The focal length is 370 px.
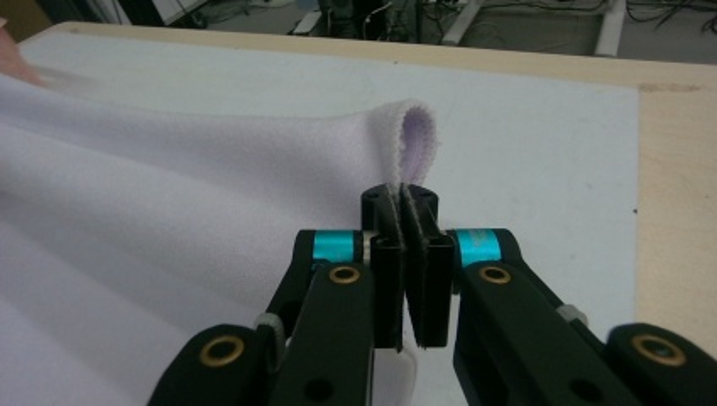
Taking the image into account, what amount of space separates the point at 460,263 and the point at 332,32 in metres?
1.742

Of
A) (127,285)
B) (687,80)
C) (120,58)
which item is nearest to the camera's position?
(127,285)

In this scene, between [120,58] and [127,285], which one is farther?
[120,58]

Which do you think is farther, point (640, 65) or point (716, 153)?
point (640, 65)

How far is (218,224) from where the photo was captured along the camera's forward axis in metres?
0.154

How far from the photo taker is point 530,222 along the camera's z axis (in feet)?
0.685

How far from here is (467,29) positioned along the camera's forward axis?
1671 mm

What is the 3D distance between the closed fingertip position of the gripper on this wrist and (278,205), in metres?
0.055

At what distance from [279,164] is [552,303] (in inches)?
4.12

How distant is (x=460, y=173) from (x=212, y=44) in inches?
14.48

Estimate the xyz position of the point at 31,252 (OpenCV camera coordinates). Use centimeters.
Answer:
(-22.9, 3.4, 25.6)

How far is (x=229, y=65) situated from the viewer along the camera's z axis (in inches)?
15.83

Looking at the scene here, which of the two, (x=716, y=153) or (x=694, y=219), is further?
(x=716, y=153)

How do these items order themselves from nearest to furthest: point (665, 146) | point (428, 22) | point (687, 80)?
point (665, 146) → point (687, 80) → point (428, 22)

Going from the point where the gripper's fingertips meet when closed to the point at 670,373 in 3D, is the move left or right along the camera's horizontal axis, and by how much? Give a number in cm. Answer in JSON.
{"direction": "right", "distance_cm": 3.3}

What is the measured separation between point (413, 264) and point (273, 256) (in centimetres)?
7.8

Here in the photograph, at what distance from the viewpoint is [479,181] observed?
23.4 cm

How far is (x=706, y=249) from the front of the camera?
0.202 m

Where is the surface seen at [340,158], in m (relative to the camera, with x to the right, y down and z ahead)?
(-0.006, -0.017, 0.133)

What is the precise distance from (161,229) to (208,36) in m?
0.432

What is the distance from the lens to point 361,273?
0.230ft

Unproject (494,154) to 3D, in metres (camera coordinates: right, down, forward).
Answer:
(0.093, -0.033, 0.248)

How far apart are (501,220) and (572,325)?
0.521 feet

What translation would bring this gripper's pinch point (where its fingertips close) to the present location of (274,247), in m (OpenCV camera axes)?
(-0.042, 0.009, 0.033)

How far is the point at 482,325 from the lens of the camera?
62 mm

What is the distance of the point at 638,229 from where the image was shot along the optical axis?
0.216m

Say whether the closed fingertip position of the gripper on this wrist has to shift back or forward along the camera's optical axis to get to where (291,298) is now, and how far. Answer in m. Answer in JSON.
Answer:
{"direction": "back", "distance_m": 0.041}
